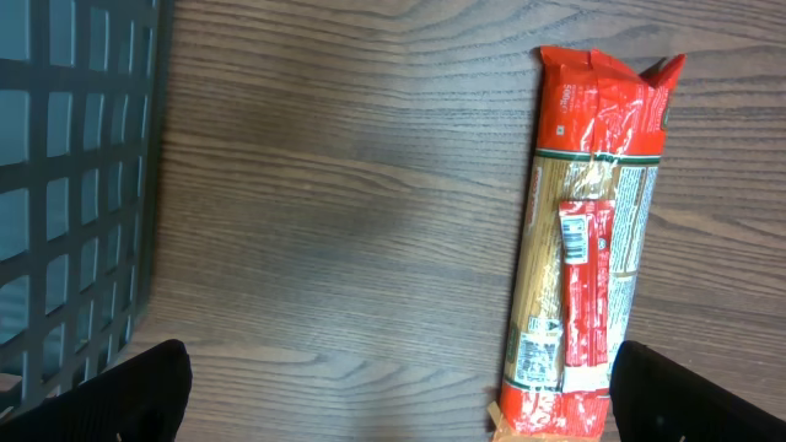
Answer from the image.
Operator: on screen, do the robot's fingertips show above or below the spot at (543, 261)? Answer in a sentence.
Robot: The robot's fingertips appear below the spot at (543, 261) in the image.
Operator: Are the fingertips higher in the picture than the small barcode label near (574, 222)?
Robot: No.
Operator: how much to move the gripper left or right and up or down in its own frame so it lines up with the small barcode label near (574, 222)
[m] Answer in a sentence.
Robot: You'd move 0.116 m to the right and 0.041 m down.
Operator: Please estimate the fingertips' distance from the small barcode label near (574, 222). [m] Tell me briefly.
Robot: Around 0.202 m, I'd say.
